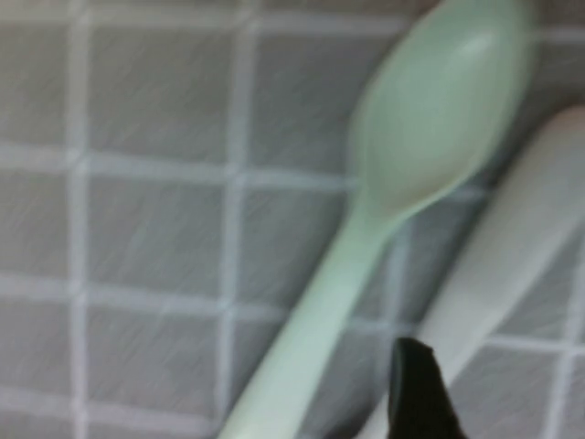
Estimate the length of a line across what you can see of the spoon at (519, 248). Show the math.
Actual size ~ 2.2 cm
Endpoints: (481, 221), (545, 267)
Size in pixels = sqrt((545 - 481)**2 + (267 - 221)**2) = 79 px
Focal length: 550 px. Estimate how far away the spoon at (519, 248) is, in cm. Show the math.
Depth = focal length * actual size / size in pixels = 550 * 2.2 / 79 = 15.3 cm
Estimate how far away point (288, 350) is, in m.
0.171
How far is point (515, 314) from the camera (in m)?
0.163
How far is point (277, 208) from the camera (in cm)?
16.8
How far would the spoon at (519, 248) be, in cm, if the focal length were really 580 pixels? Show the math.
Depth = focal length * actual size / size in pixels = 580 * 2.2 / 79 = 16.2 cm
